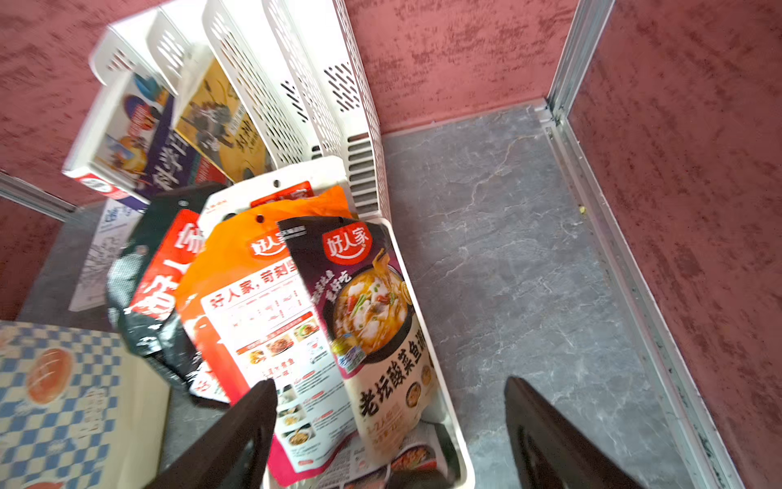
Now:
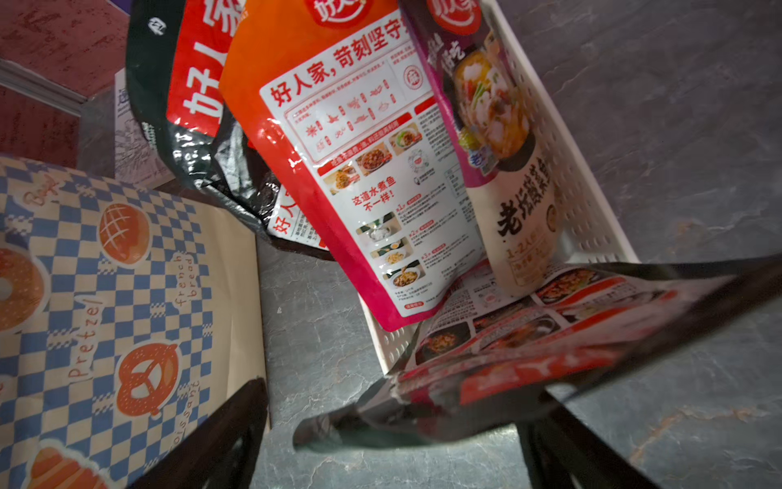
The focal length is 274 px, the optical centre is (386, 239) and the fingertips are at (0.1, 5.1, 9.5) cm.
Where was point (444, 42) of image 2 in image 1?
[334, 274]
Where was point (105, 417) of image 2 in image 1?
out of view
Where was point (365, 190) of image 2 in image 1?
[270, 367]
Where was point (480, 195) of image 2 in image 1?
[347, 384]
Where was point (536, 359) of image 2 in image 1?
out of view
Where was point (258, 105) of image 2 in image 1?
[198, 309]
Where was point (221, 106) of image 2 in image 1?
[173, 302]
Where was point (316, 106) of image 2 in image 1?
[241, 309]
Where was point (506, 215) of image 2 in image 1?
[365, 401]
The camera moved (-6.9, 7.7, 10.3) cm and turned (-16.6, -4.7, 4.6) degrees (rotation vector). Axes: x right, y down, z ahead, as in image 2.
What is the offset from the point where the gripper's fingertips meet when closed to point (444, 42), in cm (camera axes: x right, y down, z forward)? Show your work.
In image 1: (334, 274)
Lens distortion: small, but non-square pixels can throw off triangulation
Depth: about 17.3 cm
Right of the camera: about 3.7 cm
Down from the camera: about -11.5 cm
Offset = (right, down, depth) - fingertips = (3.7, -11.5, 17.3) - (0.1, 5.1, 9.5) = (3.6, -16.6, 7.8) cm
Between the fingers? no
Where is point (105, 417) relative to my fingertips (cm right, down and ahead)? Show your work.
In image 1: out of view, so can't triangulate
Depth: about 21.4 cm
Right of the camera: about -22.0 cm
Down from the camera: about 13.0 cm
Offset = (right, down, depth) - fingertips = (-22.0, 13.0, 21.4) - (0.1, 5.1, 9.5) = (-22.1, 7.9, 11.9) cm
Between the fingers? no
